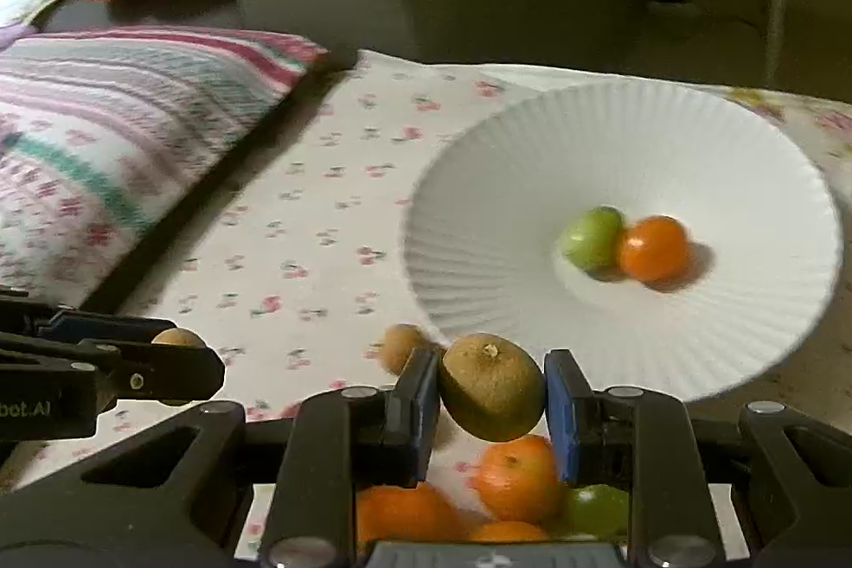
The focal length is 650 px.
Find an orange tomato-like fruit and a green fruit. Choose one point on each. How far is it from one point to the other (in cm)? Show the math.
Orange tomato-like fruit: at (651, 250), depth ≈ 30.2 cm
Green fruit: at (589, 242), depth ≈ 31.5 cm
Gap in the image plane ≈ 2.9 cm
Depth gap = 31.5 − 30.2 = 1.3 cm
Straight-line distance = √(gap in the image plane² + depth gap²) = √(2.9² + 1.3²) = 3.2 cm
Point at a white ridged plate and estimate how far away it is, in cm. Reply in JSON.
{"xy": [642, 149], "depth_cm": 36.2}
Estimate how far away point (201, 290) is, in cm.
36.5
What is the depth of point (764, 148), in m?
0.326
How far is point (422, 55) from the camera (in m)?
0.487
